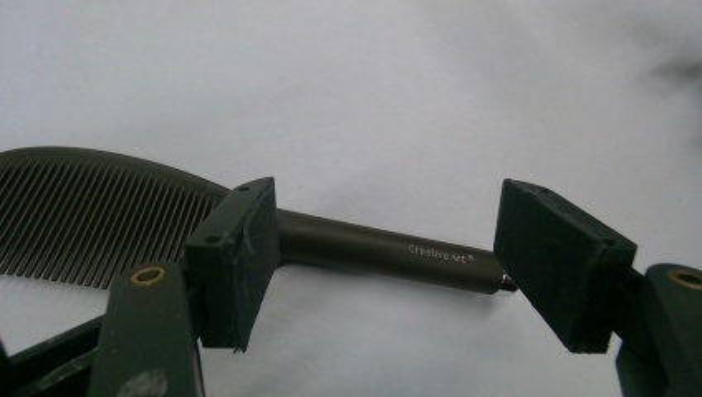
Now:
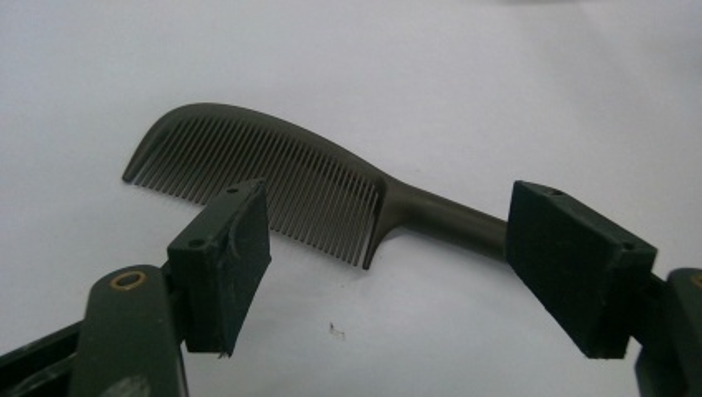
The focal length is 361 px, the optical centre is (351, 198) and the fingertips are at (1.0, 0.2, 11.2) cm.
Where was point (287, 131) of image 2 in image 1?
[135, 169]
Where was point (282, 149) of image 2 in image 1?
[131, 192]
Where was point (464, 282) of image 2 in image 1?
[362, 305]
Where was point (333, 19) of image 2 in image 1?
[201, 24]
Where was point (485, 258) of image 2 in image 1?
[388, 278]
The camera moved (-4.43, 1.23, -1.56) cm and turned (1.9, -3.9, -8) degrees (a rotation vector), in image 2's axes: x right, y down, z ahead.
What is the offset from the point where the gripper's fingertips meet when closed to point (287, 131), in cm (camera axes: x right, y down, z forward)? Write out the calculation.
Same point in image 1: (135, 169)
Lens distortion: small
With the camera's turn undone = (135, 169) rotated by (-1.9, 3.9, 8) degrees = (173, 155)
Disparity in x = 173 - 287 = -114 px
Pixels from centre = 173 - 351 = -178 px
Depth = (focal length * move right - pixels from centre * move ahead) / disparity = (361 * (-4.43) - (-178) * (-1.56)) / (-114) = (-1599.23 - 277.68) / (-114) = -1876.91 / (-114) = 16.5 cm
Right of the camera = (x - centre x) * depth / focal length = (287 - 351) * 16.5 / 361 = -2.9 cm
Down from the camera = (y - centre y) * depth / focal length = (131 - 198) * 16.5 / 361 = -3.1 cm
Offset = (right, down, depth) - fingertips = (-2.9, -3.1, 16.5) - (1.0, 0.2, 11.2) = (-3.9, -3.3, 5.3) cm
Would the fingertips close on that exact spot? no
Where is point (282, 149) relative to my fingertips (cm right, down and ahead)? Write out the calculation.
Same point in image 1: (131, 192)
Lens distortion: small
With the camera's turn undone = (131, 192) rotated by (-1.9, 3.9, 8) degrees = (166, 176)
Disparity in x = 166 - 282 = -116 px
Pixels from centre = 166 - 351 = -185 px
Depth = (focal length * move right - pixels from centre * move ahead) / disparity = (361 * (-4.43) - (-185) * (-1.56)) / (-116) = (-1599.23 - 288.6) / (-116) = -1887.83 / (-116) = 16.3 cm
Right of the camera = (x - centre x) * depth / focal length = (282 - 351) * 16.3 / 361 = -3.1 cm
Down from the camera = (y - centre y) * depth / focal length = (149 - 198) * 16.3 / 361 = -2.2 cm
Offset = (right, down, depth) - fingertips = (-3.1, -2.2, 16.3) - (1.0, 0.2, 11.2) = (-4.1, -2.4, 5.1) cm
Would the fingertips close on that exact spot? no
